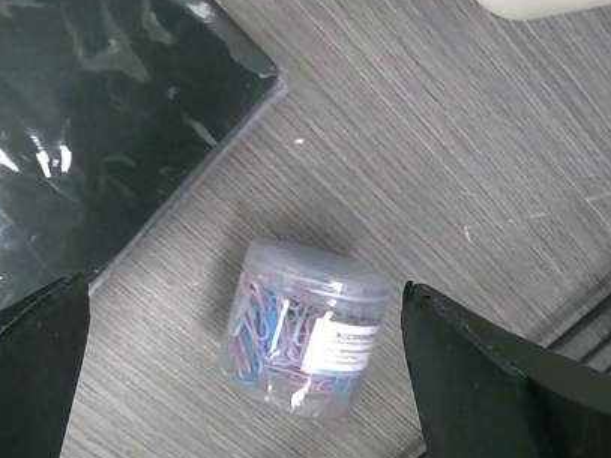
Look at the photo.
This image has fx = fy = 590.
Find the depth of the surface at 122,162.
Approx. 0.227 m.

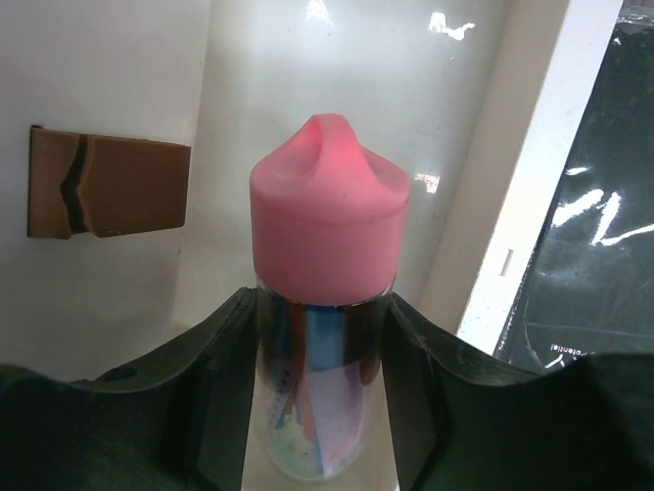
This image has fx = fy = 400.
Find the depth of the surface at 361,256.
Approx. 0.102 m.

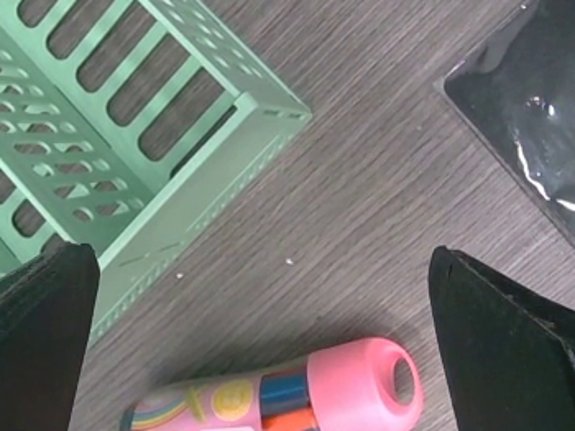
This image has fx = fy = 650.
Find the depth of the surface at 176,333.
Approx. 0.319 m.

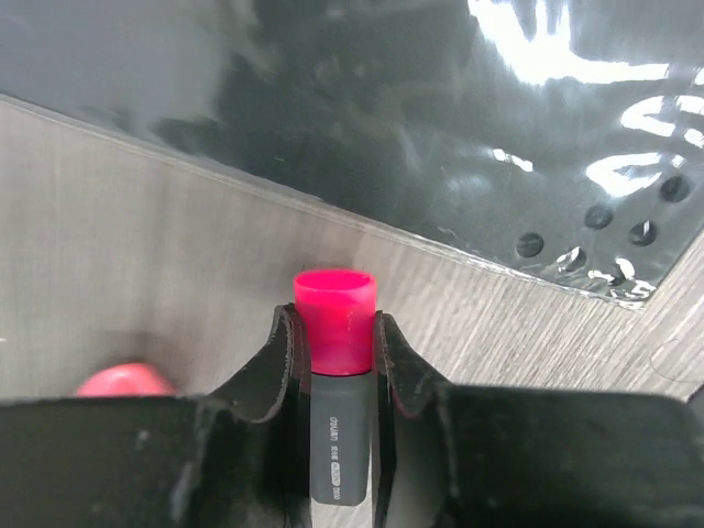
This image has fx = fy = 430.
Find the depth of the surface at 494,310.
Approx. 0.163 m.

